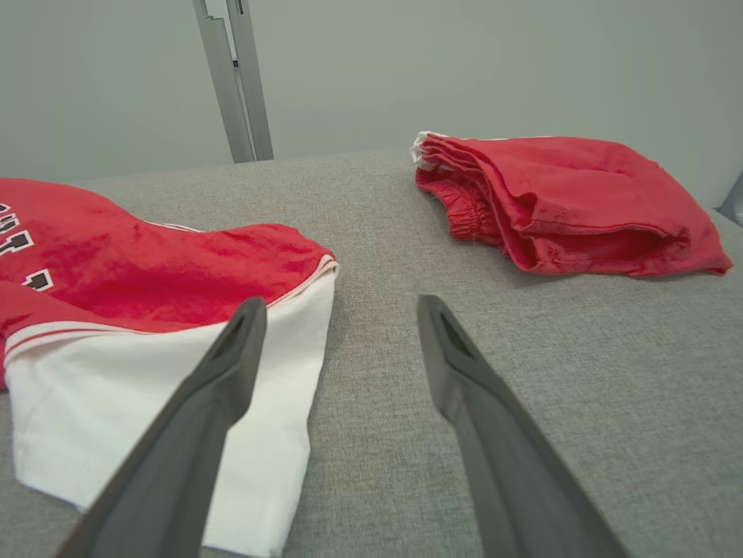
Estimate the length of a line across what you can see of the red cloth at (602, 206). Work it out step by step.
Physical span ≈ 15.0 cm
Edges: (443, 202), (702, 209)
Apparent span = √((702 - 443)² + (209 - 202)²) = 259 px
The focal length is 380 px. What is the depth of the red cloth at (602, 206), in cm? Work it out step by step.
Distance from the camera = focal length · physical span / apparent span = 380 · 15.0 / 259 = 22.0 cm
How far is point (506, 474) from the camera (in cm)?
6.2
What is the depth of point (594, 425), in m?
0.157
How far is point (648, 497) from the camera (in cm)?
13.7
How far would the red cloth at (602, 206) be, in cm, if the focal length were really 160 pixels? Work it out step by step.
Distance from the camera = focal length · physical span / apparent span = 160 · 15.0 / 259 = 9.3 cm
